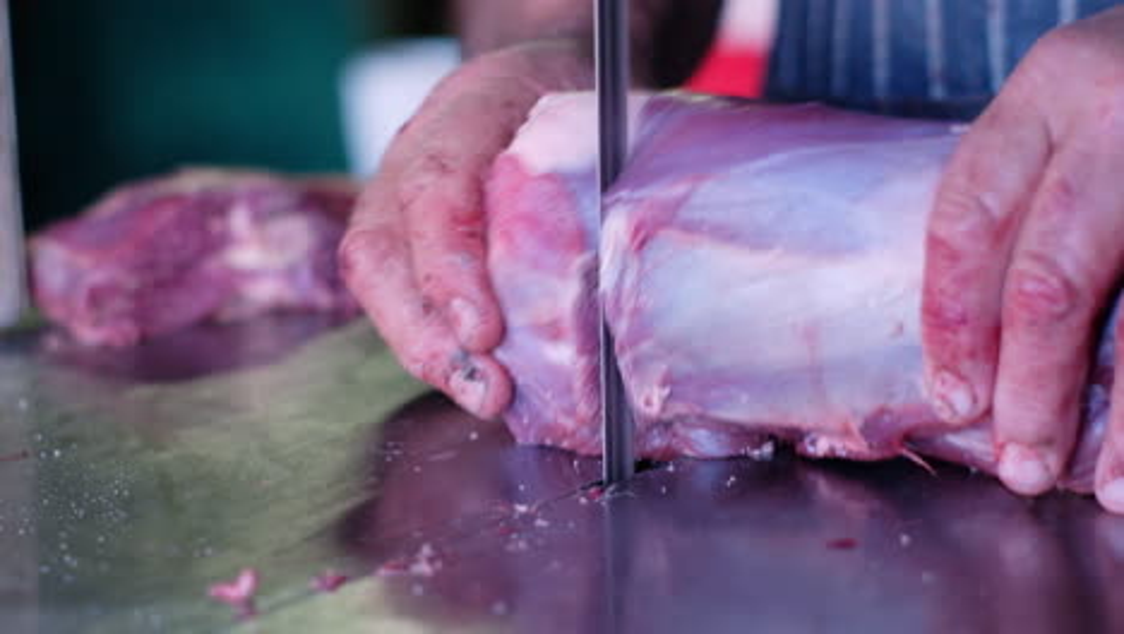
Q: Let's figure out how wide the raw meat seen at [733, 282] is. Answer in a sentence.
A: That'd be about 10 cm.
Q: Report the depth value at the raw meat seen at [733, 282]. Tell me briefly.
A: 58 cm, roughly.
